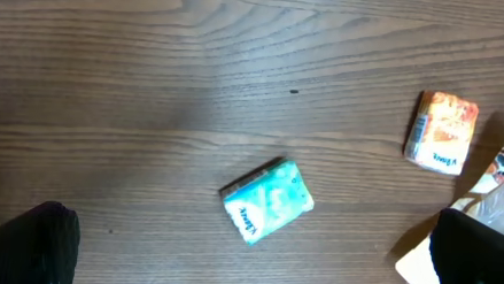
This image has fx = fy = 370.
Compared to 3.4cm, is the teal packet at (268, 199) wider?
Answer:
yes
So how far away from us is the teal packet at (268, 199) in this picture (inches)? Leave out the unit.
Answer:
13.4
